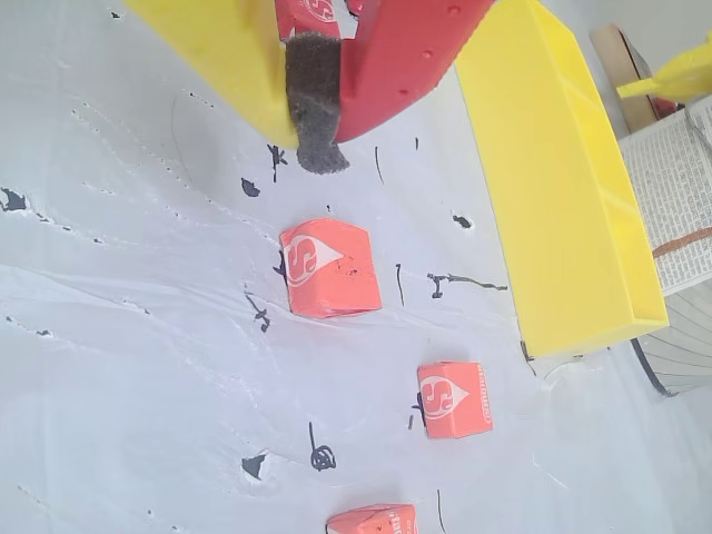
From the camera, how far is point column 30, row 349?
11.6 cm
